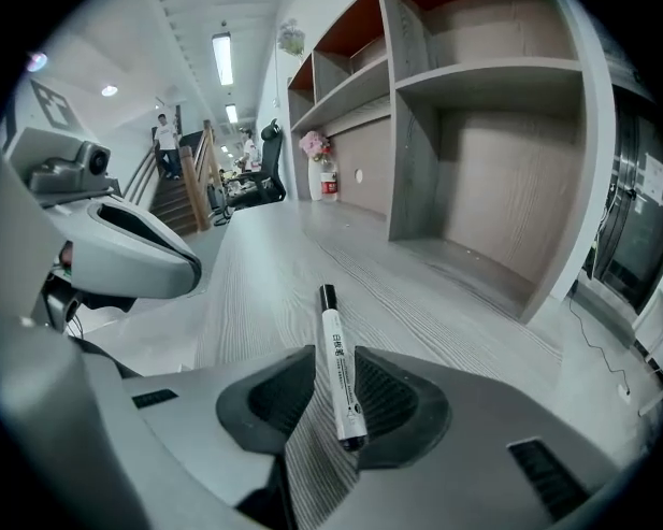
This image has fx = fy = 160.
Q: Tell me how far into the scene the surface at column 304, row 285 sits, measured from the camera.
A: 200 millimetres
B: 285 millimetres
A: A
Q: Tell me how far into the scene the surface at column 457, row 233 sits, measured from the camera.
A: 165 millimetres
B: 59 millimetres
C: 99 millimetres
D: 277 millimetres
A: D
Q: Tell me how far into the scene the surface at column 359, row 233 sits, measured from the camera.
A: 609 millimetres
B: 337 millimetres
A: B
Q: Tell me how far into the scene the surface at column 325, row 276 sits, measured from the camera.
A: 306 millimetres
B: 439 millimetres
C: 149 millimetres
D: 213 millimetres
A: D
Q: Tell me how far into the scene the surface at column 349, row 296 sits, measured from the camera.
A: 179 millimetres
B: 100 millimetres
A: A
